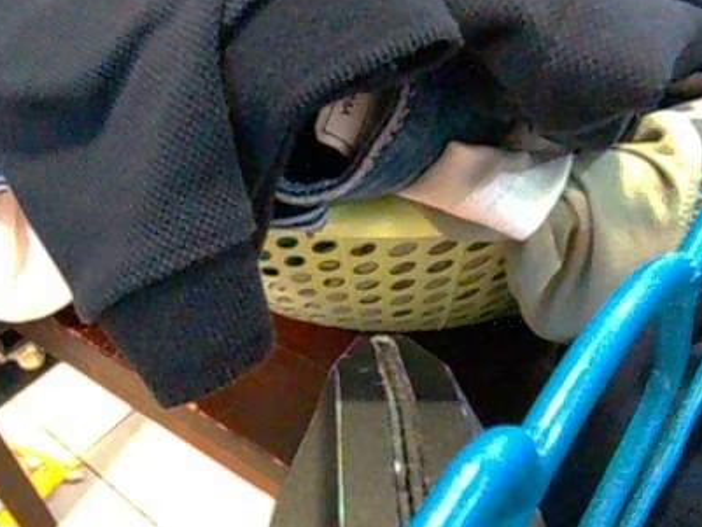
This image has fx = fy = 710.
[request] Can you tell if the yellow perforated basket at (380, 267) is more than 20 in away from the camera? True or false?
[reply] false
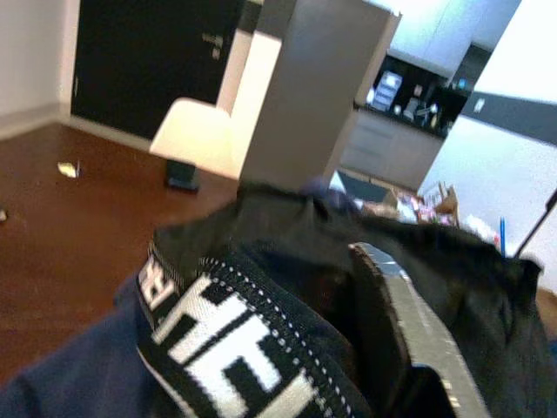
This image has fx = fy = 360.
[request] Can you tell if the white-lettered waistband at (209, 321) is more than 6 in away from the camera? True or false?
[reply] false
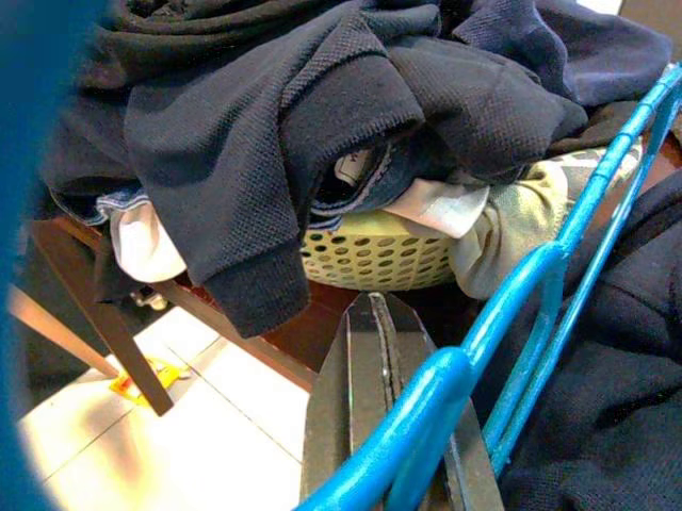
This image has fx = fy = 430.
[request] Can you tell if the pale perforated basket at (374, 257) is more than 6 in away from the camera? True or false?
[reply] true
